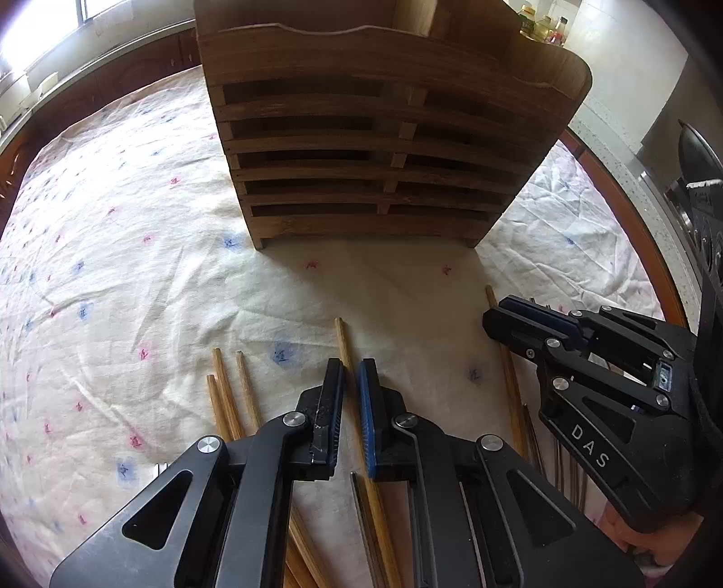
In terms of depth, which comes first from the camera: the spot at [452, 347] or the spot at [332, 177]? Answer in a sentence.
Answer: It's the spot at [332, 177].
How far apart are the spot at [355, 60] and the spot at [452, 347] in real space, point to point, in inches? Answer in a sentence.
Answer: They're about 5.3 inches apart.
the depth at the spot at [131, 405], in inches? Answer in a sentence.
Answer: That's 4.0 inches.
